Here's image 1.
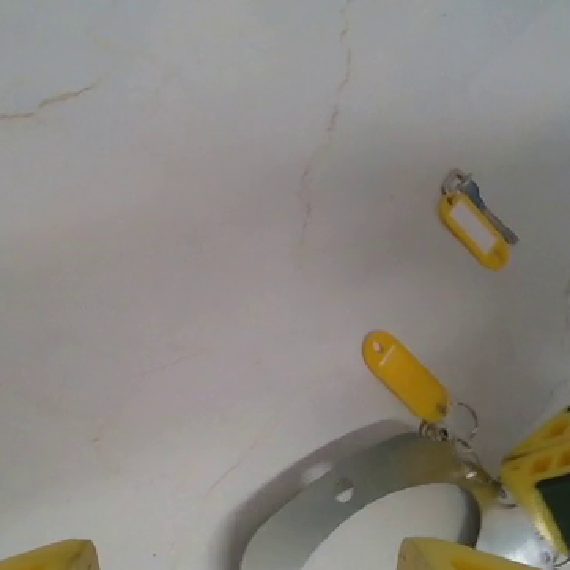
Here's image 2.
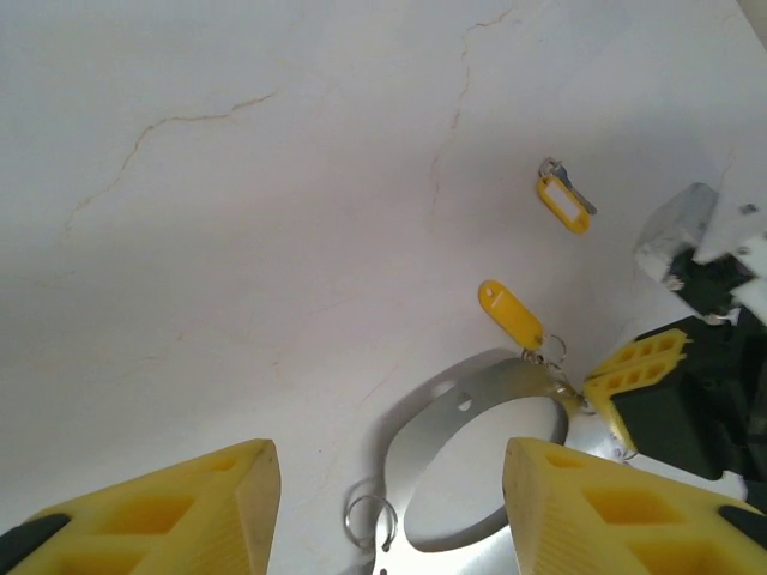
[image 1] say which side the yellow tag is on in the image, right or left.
right
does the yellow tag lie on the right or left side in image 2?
right
